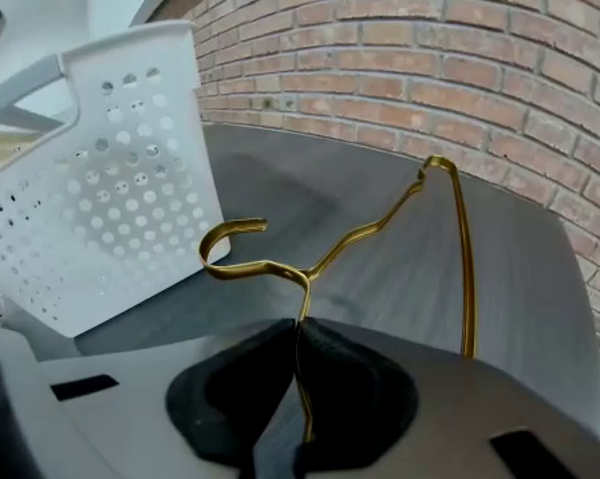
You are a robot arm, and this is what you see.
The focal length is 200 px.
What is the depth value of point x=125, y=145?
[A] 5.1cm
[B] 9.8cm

B

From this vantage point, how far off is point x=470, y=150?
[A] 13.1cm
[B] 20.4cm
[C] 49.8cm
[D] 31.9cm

D

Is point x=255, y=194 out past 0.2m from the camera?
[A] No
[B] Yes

B

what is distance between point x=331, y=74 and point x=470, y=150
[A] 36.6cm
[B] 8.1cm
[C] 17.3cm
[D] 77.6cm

A

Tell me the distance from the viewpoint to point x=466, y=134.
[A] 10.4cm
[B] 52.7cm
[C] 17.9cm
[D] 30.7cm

D

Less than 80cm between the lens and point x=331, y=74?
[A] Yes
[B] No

A

